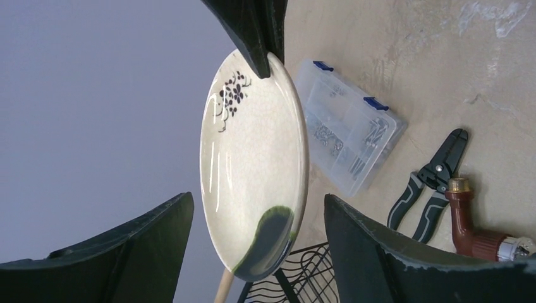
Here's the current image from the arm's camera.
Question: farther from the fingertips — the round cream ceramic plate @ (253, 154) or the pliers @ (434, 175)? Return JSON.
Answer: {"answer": "pliers"}

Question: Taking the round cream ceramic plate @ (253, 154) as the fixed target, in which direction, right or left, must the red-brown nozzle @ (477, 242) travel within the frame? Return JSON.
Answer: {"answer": "left"}

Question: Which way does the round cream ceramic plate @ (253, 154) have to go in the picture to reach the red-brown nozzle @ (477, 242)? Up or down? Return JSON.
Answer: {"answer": "down"}

